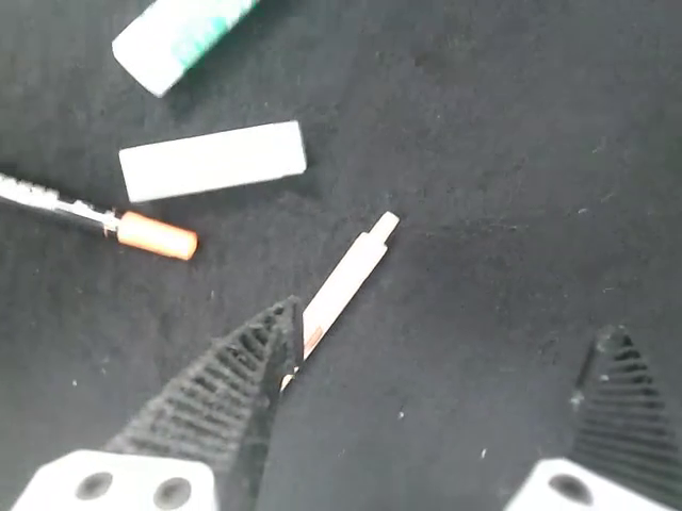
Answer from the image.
> Camera-to-eraser near 214,160 range? (in cm) No need to be exact. Say it as you would aloud.
Sixteen centimetres
> Tell me the distance from the camera to the glue stick near 176,32. (in cm) No need to be exact. Say it as you would aloud.
Sixteen centimetres
> So how far is the spot at pixel 421,441 from the glue stick near 176,32? (in cm) No need to be exact. Say it as you would aloud.
Seventeen centimetres
> does the spot at pixel 254,112 exceed 40 centimetres in distance from the camera
True or false?
False
